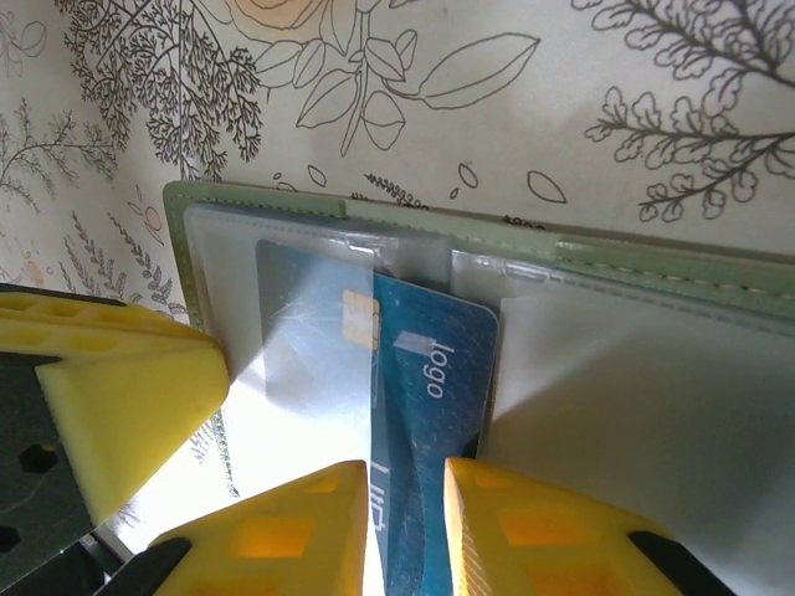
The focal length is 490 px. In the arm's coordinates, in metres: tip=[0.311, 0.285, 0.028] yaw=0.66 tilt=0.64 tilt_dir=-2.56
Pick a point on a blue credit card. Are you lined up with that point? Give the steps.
Blue credit card: pixel (435, 373)
Where the gripper would land if lowered straight down: (429, 459)
Offset right in the image ≈ 0.001 m
Offset up in the image ≈ 0.021 m
Image right, in the arm's axes = (cos(yaw), sin(yaw)) = (cos(0.66), sin(0.66)) = (0.790, 0.613)
Image up, in the arm's axes = (-sin(yaw), cos(yaw)) = (-0.613, 0.790)
Move = offset right × image right + offset up × image up = 0.001 × (0.790, 0.613) + 0.021 × (-0.613, 0.790) = (-0.012, 0.017) m
Target = tip + move = (0.311, 0.285) + (-0.012, 0.017) = (0.299, 0.302) m
Length of the move = √((-0.012)² + 0.017²) = 0.021 m
Lined up (within 0.02 m)? 0.021 ≥ 0.02, so no
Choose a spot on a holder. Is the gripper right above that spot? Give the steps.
Holder: pixel (696, 267)
Where the gripper would land if lowered straight down: (429, 459)
Offset right in the image ≈ 0.038 m
Offset up in the image ≈ 0.048 m
Image right, in the arm's axes = (cos(yaw), sin(yaw)) = (cos(0.66), sin(0.66)) = (0.790, 0.613)
Image up, in the arm's axes = (-sin(yaw), cos(yaw)) = (-0.613, 0.790)
Move = offset right × image right + offset up × image up = 0.038 × (0.790, 0.613) + 0.048 × (-0.613, 0.790) = (0.001, 0.061) m
Target = tip + move = (0.311, 0.285) + (0.001, 0.061) = (0.312, 0.346) m
Length of the move = √(0.001² + 0.061²) = 0.061 m
Lined up (within 0.02 m)? 0.061 ≥ 0.02, so no
